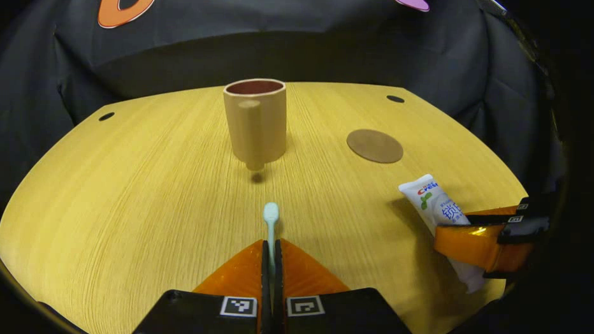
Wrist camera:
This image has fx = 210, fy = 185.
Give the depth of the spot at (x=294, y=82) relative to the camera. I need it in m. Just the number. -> 0.509
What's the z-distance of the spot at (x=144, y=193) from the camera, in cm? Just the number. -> 18.7
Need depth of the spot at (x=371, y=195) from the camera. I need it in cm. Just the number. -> 21.0
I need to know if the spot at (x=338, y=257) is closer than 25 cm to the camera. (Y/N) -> Y.
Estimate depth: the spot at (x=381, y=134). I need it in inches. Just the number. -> 12.0
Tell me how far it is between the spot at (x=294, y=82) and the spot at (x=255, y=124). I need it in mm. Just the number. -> 401
